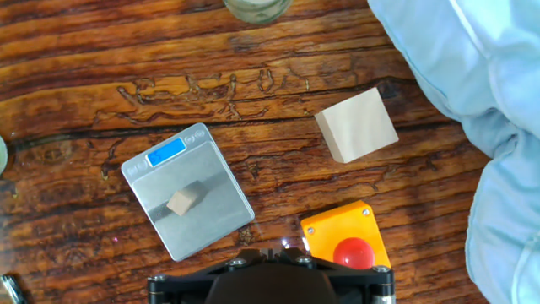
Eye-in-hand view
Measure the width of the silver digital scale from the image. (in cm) Roughly 9.8cm
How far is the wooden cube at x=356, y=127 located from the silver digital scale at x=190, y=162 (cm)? Roughly 17.7cm
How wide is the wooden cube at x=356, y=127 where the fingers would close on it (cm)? Roughly 6.5cm
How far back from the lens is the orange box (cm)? Roughly 36.1cm
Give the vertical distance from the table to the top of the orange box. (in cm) Roughly 6.4cm
